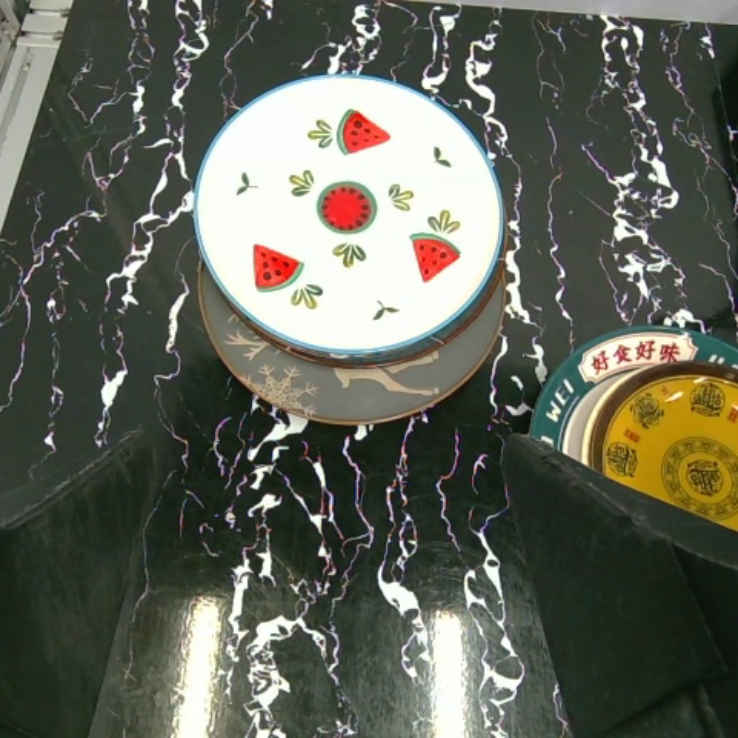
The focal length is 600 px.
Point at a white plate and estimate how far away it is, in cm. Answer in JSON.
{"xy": [349, 208], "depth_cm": 41.1}
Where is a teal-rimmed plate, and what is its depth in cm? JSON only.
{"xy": [566, 403], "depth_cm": 40.6}
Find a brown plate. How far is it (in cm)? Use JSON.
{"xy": [339, 385], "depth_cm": 39.9}
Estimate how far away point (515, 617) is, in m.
0.373
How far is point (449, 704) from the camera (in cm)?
35.5
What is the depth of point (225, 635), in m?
0.365
